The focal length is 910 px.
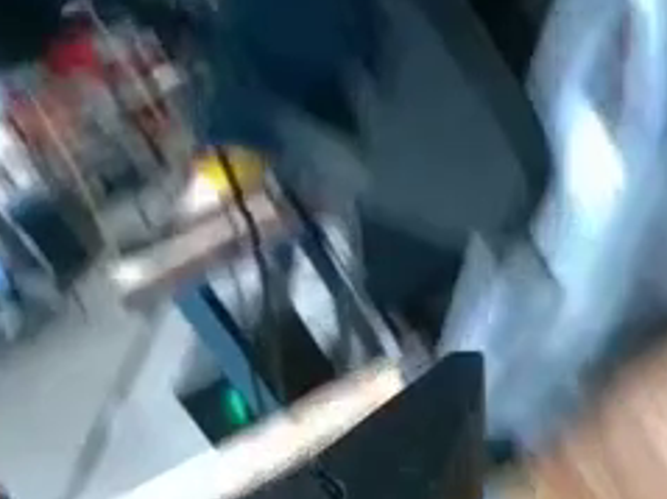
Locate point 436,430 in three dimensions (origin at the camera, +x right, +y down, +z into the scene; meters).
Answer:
(0.010, 0.017, 0.082)

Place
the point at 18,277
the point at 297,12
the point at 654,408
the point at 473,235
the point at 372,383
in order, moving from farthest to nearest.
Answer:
1. the point at 18,277
2. the point at 372,383
3. the point at 654,408
4. the point at 297,12
5. the point at 473,235

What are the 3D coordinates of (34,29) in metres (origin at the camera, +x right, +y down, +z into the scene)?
(-0.049, -0.038, 0.169)

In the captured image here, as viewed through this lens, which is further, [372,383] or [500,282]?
[372,383]

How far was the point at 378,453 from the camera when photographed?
0.260ft

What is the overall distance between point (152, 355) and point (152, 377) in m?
0.309

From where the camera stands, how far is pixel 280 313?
2.150 m

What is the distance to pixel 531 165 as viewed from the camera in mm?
104

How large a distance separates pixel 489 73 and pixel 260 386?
1.813 meters

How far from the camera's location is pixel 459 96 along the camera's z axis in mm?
116

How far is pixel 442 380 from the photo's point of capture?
96 mm

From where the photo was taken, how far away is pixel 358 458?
0.258 ft

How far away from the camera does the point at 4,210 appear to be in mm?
5779

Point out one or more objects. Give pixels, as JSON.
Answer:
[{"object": "white cable", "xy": [648, 76]}]

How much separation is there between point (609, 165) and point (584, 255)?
0.033 ft

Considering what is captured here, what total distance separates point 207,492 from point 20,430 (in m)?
4.120

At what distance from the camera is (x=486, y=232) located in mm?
110
